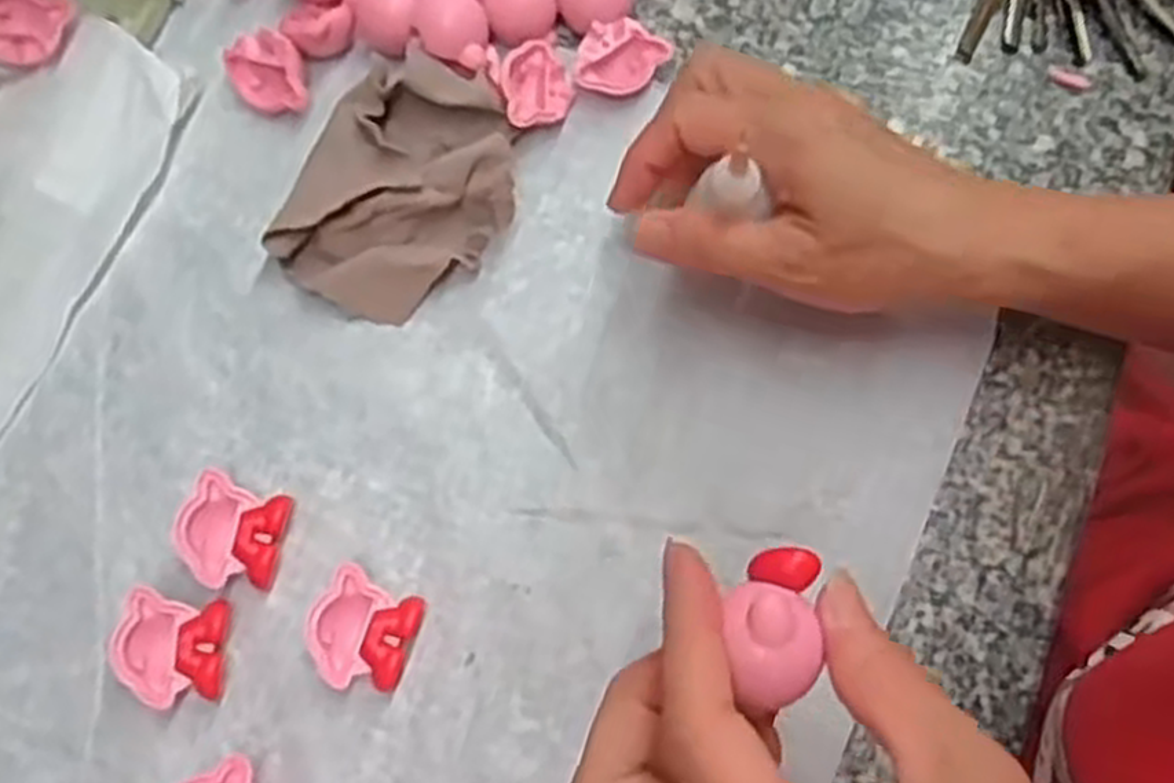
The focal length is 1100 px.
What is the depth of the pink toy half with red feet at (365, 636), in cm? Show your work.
Opposite edges: (379, 587), (333, 689)
Actual span ≈ 3.7 cm
Span in the image = √((379 - 333)² + (689 - 587)²) = 112 px
Distance from the camera = focal length · actual span / span in the image = 1100 · 3.7 / 112 = 36.3 cm
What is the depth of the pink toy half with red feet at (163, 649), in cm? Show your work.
Opposite edges: (156, 591), (156, 711)
Actual span ≈ 3.9 cm
Span in the image = 711 - 591 = 120 px
Distance from the camera = focal length · actual span / span in the image = 1100 · 3.9 / 120 = 35.8 cm
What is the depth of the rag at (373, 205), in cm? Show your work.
Opposite edges: (477, 76), (345, 315)
Actual span ≈ 10.0 cm
Span in the image = √((477 - 345)² + (315 - 76)²) = 273 px
Distance from the camera = focal length · actual span / span in the image = 1100 · 10.0 / 273 = 40.3 cm
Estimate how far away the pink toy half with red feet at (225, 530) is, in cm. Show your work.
Opposite edges: (246, 489), (208, 588)
Actual span ≈ 3.6 cm
Span in the image = √((246 - 208)² + (588 - 489)²) = 106 px
Distance from the camera = focal length · actual span / span in the image = 1100 · 3.6 / 106 = 37.4 cm
